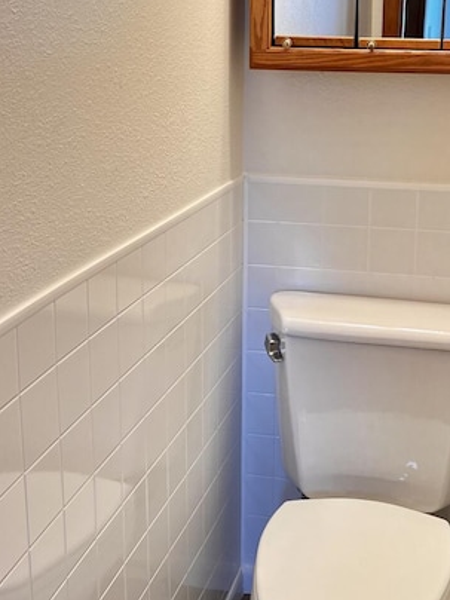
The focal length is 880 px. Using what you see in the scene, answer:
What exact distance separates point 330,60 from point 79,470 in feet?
3.49

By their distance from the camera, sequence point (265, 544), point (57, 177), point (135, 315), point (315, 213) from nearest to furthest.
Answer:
1. point (57, 177)
2. point (135, 315)
3. point (265, 544)
4. point (315, 213)

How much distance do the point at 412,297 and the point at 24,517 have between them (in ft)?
3.90

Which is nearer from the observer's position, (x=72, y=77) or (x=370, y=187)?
(x=72, y=77)

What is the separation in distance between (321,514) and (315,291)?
0.53 m

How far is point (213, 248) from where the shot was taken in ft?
6.23

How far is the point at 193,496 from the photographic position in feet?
6.21

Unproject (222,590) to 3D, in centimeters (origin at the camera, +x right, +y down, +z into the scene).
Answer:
(0, 70, 221)

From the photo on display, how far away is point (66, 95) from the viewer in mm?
1190

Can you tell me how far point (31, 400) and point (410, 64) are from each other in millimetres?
1151

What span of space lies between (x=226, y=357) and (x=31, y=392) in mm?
952

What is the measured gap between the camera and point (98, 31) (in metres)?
1.27

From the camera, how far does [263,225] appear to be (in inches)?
84.2

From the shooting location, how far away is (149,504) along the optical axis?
5.29 feet

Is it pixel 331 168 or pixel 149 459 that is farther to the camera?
pixel 331 168

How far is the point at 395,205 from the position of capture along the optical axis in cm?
205

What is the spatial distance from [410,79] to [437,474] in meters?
0.89

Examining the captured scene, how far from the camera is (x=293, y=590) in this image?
5.41 ft

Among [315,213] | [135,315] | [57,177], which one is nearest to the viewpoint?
[57,177]

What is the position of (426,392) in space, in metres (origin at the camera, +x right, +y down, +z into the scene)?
(0.44, 0.20, 1.93)

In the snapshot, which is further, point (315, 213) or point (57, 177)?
point (315, 213)

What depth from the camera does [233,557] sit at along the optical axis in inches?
90.8

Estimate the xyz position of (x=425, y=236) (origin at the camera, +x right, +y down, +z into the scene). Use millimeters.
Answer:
(474, -149, 2049)
